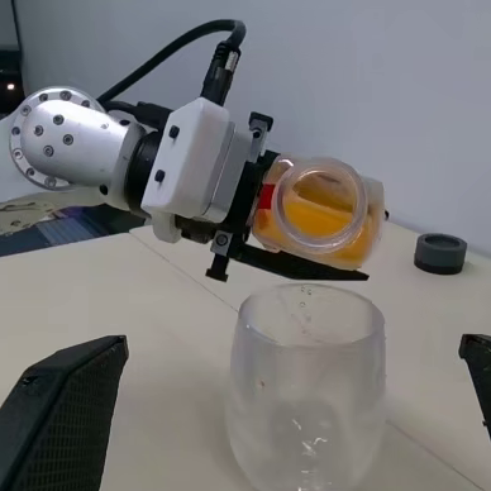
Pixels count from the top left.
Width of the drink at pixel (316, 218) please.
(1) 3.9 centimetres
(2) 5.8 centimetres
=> (2) 5.8 centimetres
